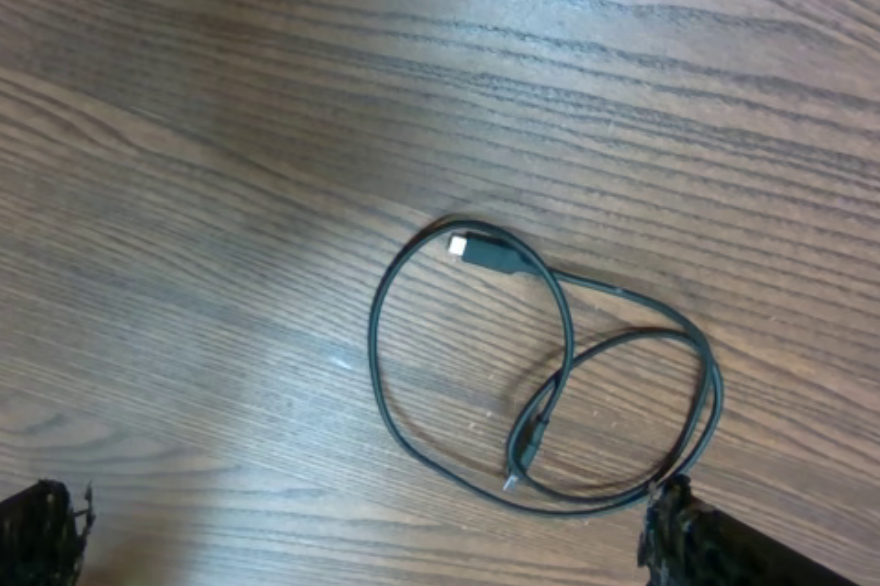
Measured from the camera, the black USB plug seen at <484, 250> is 25.8 cm away.
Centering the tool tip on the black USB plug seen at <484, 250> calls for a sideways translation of 5.0 cm right.
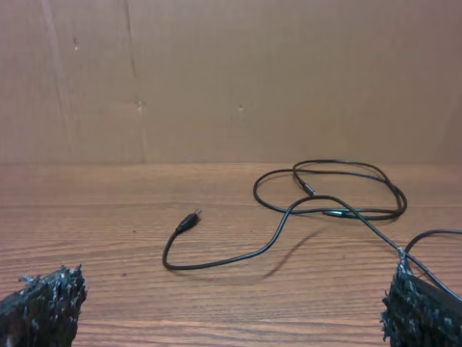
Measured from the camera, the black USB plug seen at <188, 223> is 43.3 cm away.
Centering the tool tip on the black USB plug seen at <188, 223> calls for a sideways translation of 7.1 cm left.
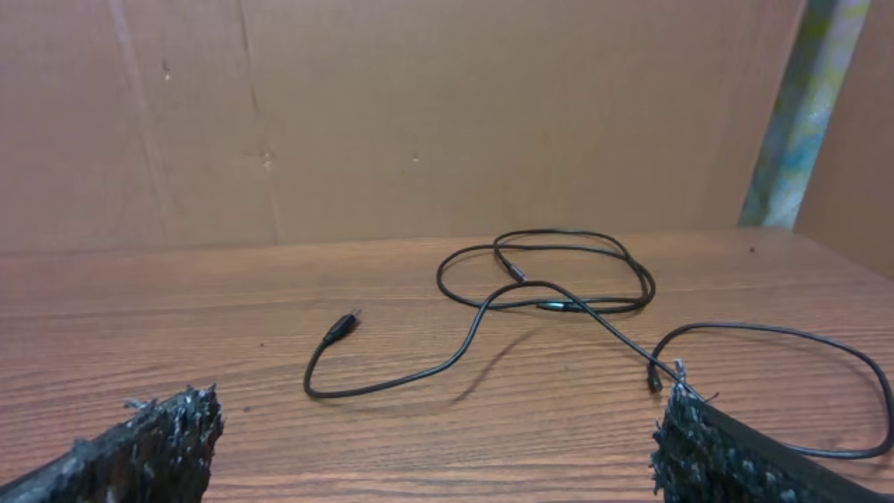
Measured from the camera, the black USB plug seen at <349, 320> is 43.9 cm away.
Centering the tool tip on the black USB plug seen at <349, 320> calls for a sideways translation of 9.2 cm left.
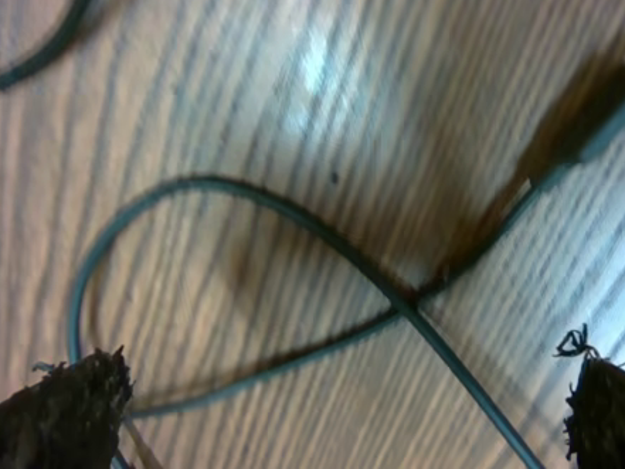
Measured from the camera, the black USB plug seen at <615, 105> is 11.0 cm away.
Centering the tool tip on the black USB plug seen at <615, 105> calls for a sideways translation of 6.3 cm right.
